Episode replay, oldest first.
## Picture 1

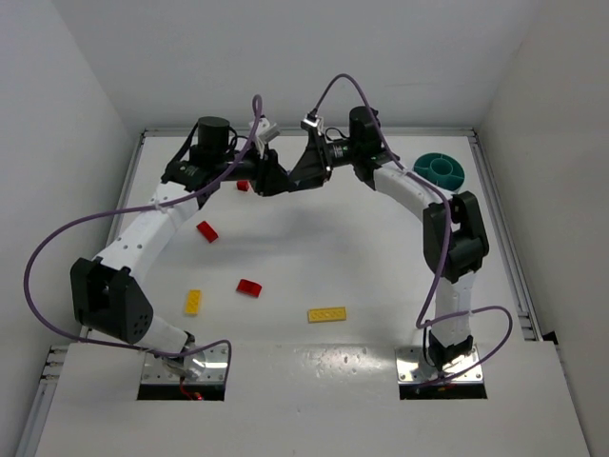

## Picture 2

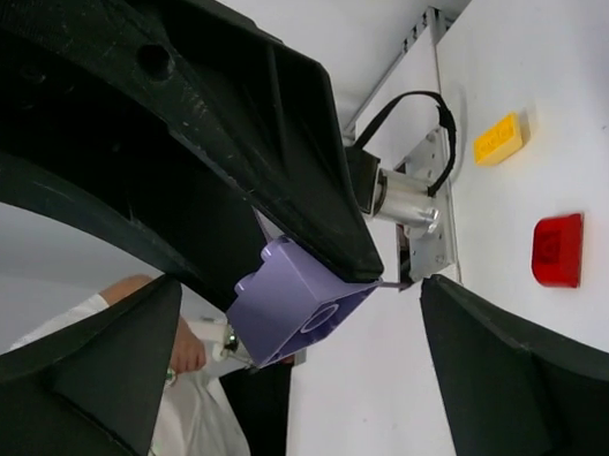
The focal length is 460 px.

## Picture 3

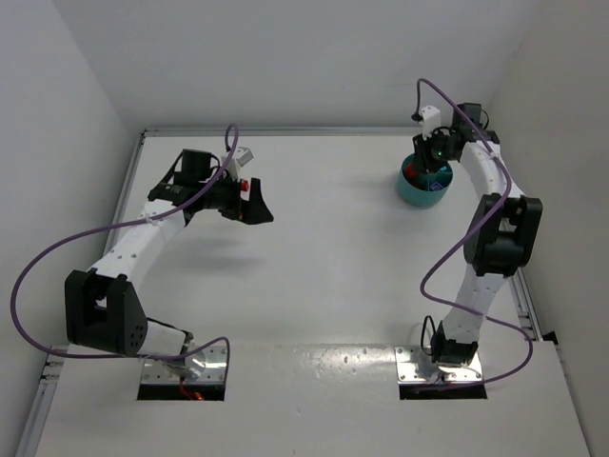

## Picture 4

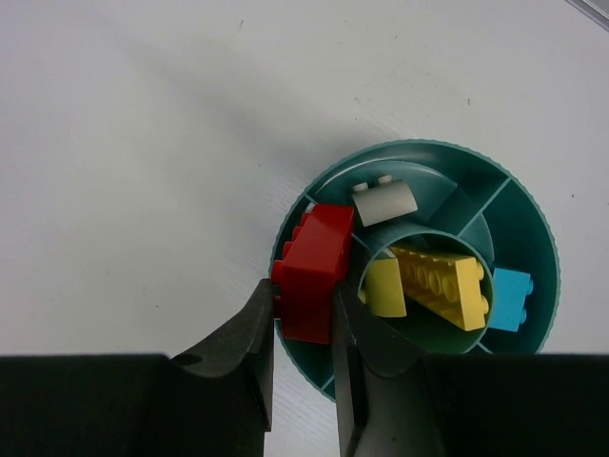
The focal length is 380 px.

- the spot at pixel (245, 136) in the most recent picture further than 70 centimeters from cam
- No.
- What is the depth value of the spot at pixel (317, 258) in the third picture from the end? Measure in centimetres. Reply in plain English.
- It's 12.3 centimeters away.
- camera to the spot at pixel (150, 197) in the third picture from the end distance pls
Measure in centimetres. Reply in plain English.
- 15.0 centimeters or so.
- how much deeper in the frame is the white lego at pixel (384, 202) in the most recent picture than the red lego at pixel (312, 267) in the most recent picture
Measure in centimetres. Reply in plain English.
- By about 7.8 centimeters.
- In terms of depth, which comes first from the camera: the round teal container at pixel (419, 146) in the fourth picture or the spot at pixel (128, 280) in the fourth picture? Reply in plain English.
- The round teal container at pixel (419, 146) in the fourth picture, it seems.
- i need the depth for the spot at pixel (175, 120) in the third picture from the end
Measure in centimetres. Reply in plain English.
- The camera is 11.9 centimeters from the spot at pixel (175, 120) in the third picture from the end.
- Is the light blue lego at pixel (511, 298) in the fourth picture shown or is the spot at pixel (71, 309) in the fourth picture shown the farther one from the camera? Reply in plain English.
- I'd go with the spot at pixel (71, 309) in the fourth picture shown.
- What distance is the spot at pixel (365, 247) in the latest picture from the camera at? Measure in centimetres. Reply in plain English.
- The camera is 18.5 centimeters from the spot at pixel (365, 247) in the latest picture.
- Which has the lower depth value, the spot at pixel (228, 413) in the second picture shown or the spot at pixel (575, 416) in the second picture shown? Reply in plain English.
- The spot at pixel (575, 416) in the second picture shown, I think.
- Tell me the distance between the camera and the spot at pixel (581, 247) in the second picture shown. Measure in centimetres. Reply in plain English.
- Depth: 37.3 centimeters.
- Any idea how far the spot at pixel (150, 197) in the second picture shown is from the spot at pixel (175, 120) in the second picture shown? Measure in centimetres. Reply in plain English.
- Roughly 3.9 centimeters.
